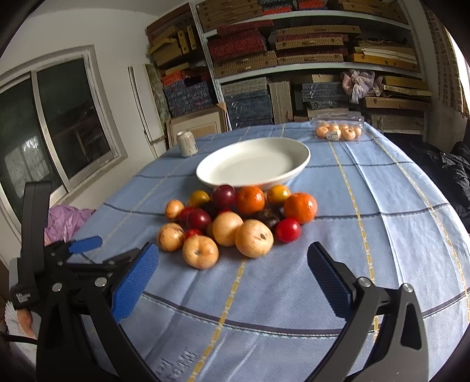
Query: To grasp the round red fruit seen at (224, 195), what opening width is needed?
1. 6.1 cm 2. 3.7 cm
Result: 2
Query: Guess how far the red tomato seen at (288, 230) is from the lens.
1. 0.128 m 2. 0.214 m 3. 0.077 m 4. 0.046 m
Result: 2
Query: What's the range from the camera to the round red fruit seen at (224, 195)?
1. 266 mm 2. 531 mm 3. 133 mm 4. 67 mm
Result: 1
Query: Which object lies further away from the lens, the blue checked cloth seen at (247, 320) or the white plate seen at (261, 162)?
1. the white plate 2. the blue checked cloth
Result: 1
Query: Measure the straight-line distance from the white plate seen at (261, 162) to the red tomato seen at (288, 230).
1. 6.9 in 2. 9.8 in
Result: 2
